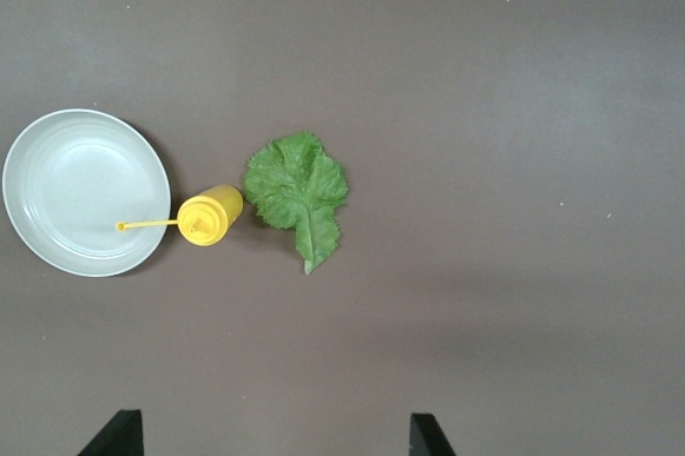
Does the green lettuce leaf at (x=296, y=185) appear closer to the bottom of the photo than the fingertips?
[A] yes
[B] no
B

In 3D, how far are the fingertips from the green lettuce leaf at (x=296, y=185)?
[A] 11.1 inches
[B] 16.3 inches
B

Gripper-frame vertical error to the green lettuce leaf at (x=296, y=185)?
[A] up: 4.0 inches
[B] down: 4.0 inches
A

